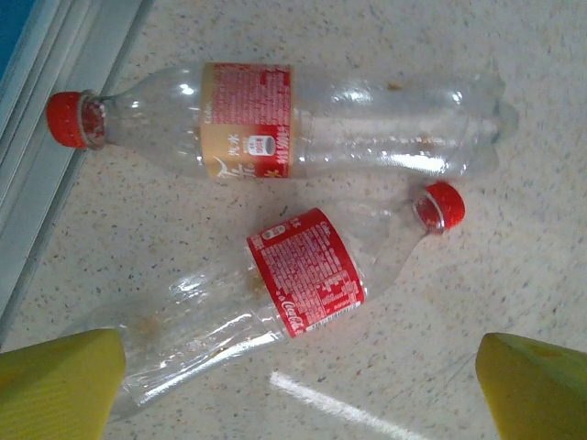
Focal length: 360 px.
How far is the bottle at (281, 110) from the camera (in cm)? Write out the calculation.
Physical size ~ 5.6 cm
Edges: (281, 176), (282, 65)
Size in pixels = sqrt((282 - 281)**2 + (176 - 65)**2) = 111 px
Distance from the camera = focal length * physical size / size in pixels = 360 * 5.6 / 111 = 18.2 cm
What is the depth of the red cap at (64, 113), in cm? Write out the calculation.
Physical size ~ 2.7 cm
Edges: (62, 93), (68, 146)
Size in pixels = sqrt((68 - 62)**2 + (146 - 93)**2) = 53 px
Distance from the camera = focal length * physical size / size in pixels = 360 * 2.7 / 53 = 18.3 cm
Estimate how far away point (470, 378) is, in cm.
25.1
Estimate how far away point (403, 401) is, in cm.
24.9
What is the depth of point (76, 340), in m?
0.082
